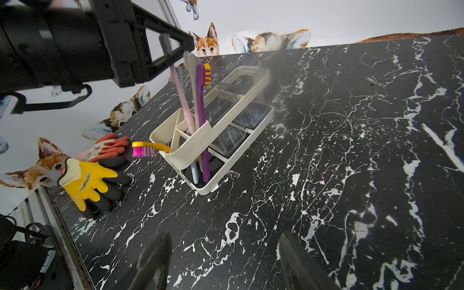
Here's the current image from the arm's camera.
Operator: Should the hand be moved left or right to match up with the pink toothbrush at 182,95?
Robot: Left.
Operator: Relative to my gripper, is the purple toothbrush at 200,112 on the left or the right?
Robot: Left.
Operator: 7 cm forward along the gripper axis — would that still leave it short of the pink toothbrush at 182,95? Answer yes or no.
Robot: Yes.
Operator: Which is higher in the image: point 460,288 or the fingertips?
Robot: The fingertips.
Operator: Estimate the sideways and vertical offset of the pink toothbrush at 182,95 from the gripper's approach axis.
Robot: Left: 5.9 cm, up: 4.8 cm.
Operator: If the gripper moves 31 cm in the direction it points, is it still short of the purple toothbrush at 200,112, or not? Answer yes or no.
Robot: No.
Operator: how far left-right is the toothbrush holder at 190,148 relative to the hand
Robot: Left: 5.0 cm.
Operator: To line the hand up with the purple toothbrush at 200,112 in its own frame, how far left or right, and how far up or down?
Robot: Left: 3.4 cm, up: 2.7 cm.
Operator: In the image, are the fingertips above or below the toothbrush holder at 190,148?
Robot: Below.
